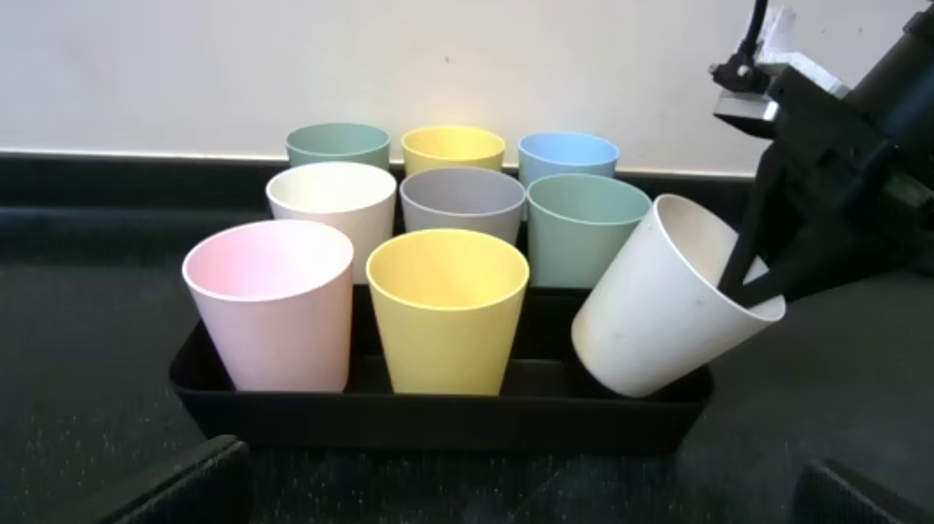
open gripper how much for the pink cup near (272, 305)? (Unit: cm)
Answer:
6.7 cm.
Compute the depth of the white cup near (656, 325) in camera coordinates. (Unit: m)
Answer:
0.250 m.
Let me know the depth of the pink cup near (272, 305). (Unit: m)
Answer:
0.239 m.
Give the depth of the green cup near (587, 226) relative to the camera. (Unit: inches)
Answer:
12.5 in.
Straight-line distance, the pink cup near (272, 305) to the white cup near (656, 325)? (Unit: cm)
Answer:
16.5 cm.
